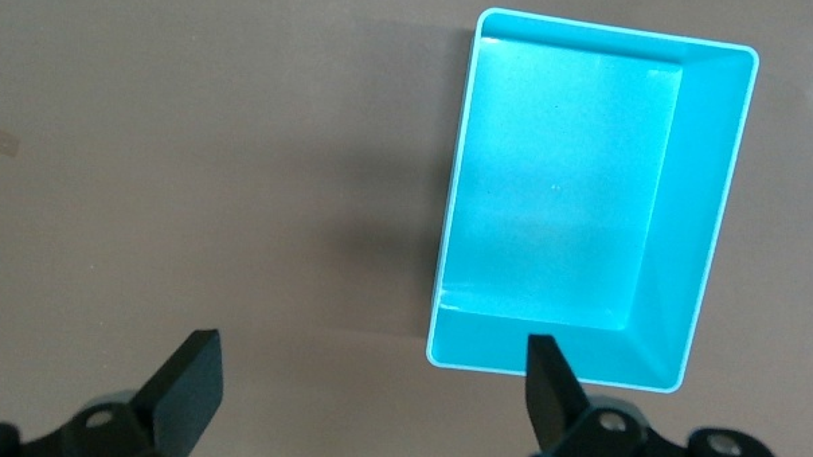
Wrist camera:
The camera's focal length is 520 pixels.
from the fingertips, is the blue box at <600, 139> under 0.2 m away
Return JSON. Answer: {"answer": false}
